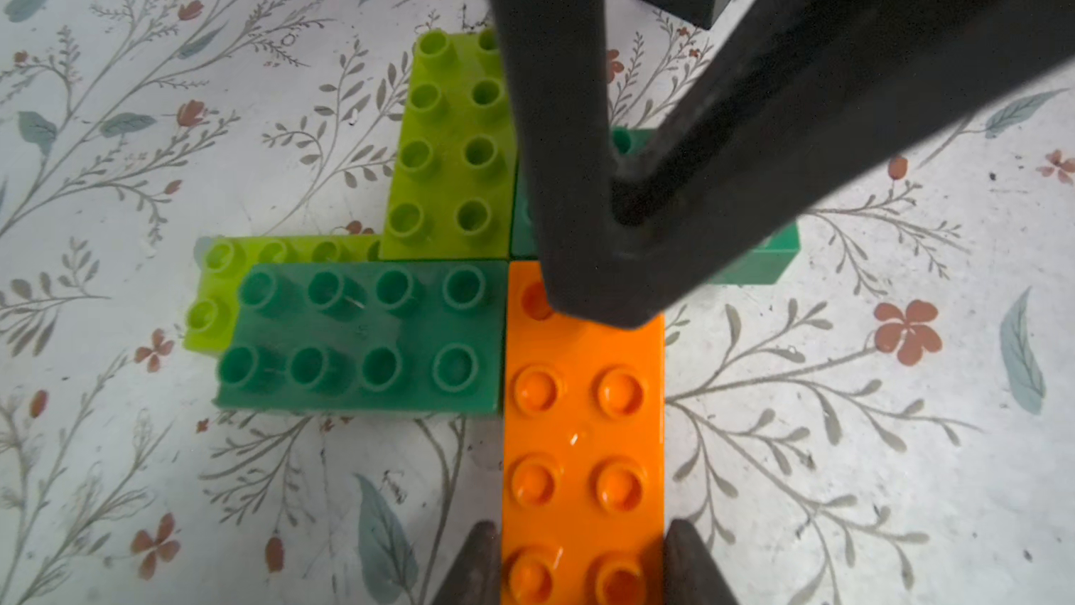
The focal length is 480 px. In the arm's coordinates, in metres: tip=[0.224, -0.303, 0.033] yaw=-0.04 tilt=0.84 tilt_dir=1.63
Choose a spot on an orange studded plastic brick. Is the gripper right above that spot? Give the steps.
Orange studded plastic brick: at (581, 441)
Spot straight below the gripper: (590, 543)
Error right in the picture ≈ 0.000 m
Error up in the picture ≈ 0.017 m
Picture right, in the arm's axes = (cos(yaw), sin(yaw)) = (cos(-0.04), sin(-0.04)) = (0.999, -0.040)
Picture up, in the arm's axes = (-sin(yaw), cos(yaw)) = (0.040, 0.999)
Move = error right × picture right + error up × picture up = 0.000 × (0.999, -0.040) + 0.017 × (0.040, 0.999) = (0.001, 0.017) m
Target = tip + move = (0.224, -0.303) + (0.001, 0.017) = (0.225, -0.286) m
Distance to move = √(0.001² + 0.017²) = 0.017 m
Lined up (within 0.02 m)? 0.017 < 0.02, so yes
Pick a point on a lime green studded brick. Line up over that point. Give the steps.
Lime green studded brick: at (452, 148)
Spot straight below the gripper: (590, 543)
Error right in the picture ≈ -0.030 m
Error up in the picture ≈ 0.077 m
Picture right, in the arm's axes = (cos(yaw), sin(yaw)) = (cos(-0.04), sin(-0.04)) = (0.999, -0.040)
Picture up, in the arm's axes = (-sin(yaw), cos(yaw)) = (0.040, 0.999)
Move = error right × picture right + error up × picture up = -0.030 × (0.999, -0.040) + 0.077 × (0.040, 0.999) = (-0.027, 0.078) m
Target = tip + move = (0.224, -0.303) + (-0.027, 0.078) = (0.197, -0.225) m
Distance to move = √((-0.027)² + 0.078²) = 0.083 m
Lined up to begin with (within 0.02 m)? 0.083 ≥ 0.02, so no
